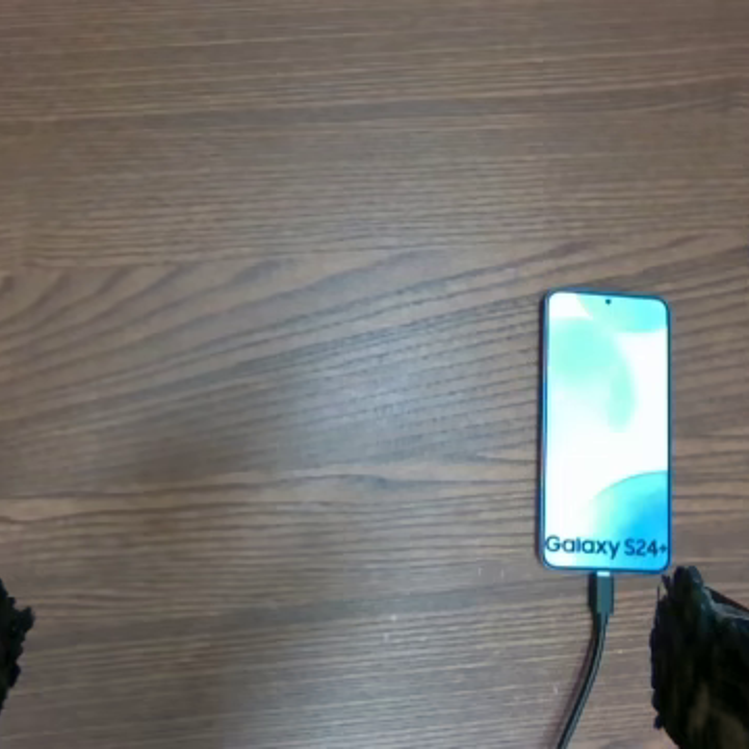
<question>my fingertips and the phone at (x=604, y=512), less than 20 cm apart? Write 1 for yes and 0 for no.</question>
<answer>0</answer>
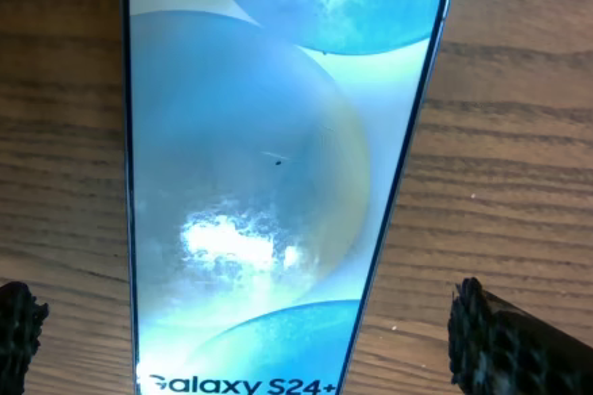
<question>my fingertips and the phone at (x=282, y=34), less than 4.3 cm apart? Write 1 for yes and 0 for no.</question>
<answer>0</answer>
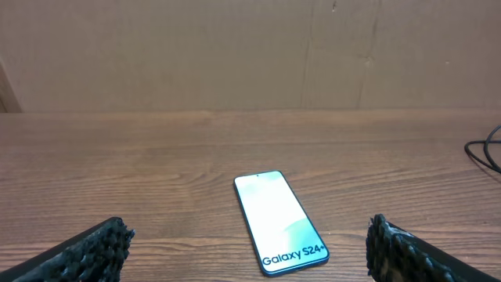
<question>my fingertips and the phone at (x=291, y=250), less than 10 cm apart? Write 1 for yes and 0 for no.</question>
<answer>0</answer>
